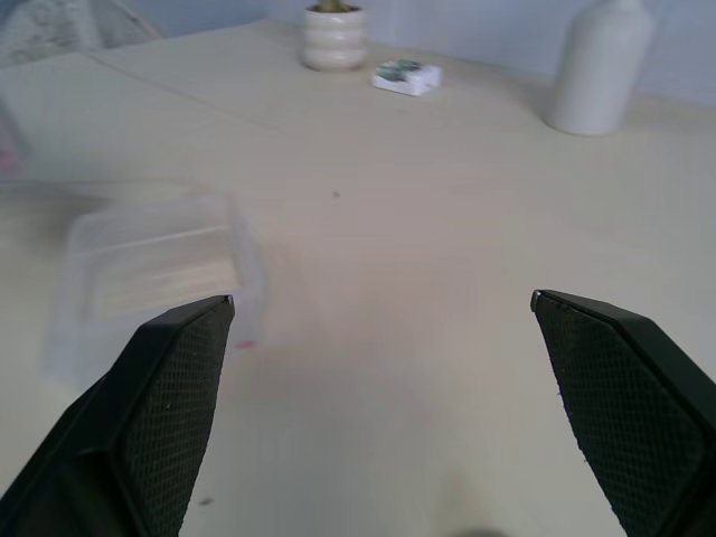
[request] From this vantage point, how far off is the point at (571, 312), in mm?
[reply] 87
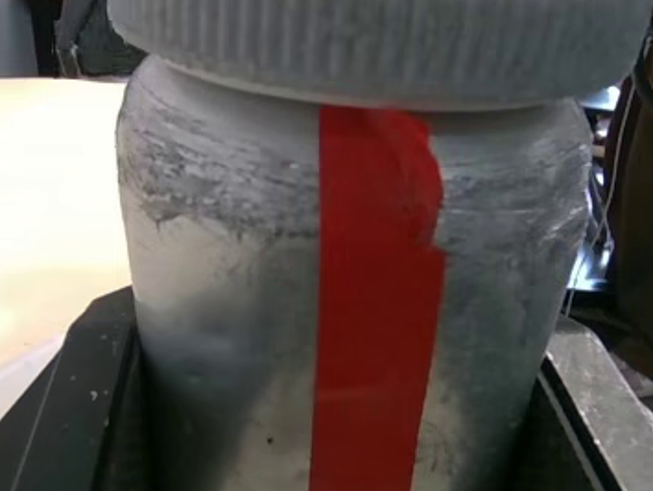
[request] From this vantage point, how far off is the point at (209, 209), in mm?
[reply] 60
